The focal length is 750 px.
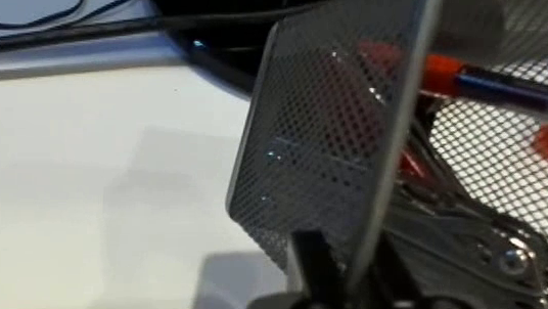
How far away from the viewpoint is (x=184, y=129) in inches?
14.35

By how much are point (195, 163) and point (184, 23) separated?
82mm

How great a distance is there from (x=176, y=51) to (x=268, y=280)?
0.148 metres

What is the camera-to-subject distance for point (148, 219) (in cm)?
32.3

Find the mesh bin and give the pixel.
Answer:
(300, 164)

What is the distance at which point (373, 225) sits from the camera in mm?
158

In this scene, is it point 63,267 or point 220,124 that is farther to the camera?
point 220,124

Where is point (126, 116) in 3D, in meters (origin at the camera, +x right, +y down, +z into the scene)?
(-0.072, -0.019, 0.362)

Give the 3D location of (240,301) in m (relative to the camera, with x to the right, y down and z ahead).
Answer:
(-0.014, 0.060, 0.303)

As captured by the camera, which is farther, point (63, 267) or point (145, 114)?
point (145, 114)

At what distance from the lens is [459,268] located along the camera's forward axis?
20.4 cm

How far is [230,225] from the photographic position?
1.082 ft

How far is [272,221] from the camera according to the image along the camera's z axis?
203mm

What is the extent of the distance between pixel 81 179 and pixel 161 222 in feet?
0.139

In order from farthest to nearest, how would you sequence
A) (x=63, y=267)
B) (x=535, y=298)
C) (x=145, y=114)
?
(x=145, y=114) → (x=63, y=267) → (x=535, y=298)

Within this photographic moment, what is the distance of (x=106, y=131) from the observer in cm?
35.4

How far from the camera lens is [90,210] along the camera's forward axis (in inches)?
12.61

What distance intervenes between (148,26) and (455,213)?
0.732 feet
